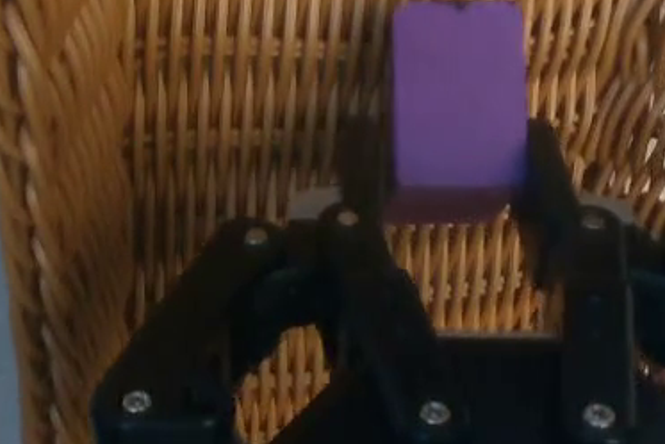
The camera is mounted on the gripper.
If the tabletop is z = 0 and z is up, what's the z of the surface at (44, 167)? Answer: 6.6 cm
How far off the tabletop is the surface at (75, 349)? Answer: 6.3 cm
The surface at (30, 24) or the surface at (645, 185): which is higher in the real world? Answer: The surface at (30, 24)
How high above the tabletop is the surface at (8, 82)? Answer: 6.6 cm
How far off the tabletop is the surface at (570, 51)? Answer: 0.0 cm
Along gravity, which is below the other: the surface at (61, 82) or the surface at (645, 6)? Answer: The surface at (645, 6)
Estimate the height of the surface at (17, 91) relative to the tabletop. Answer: 6.5 cm
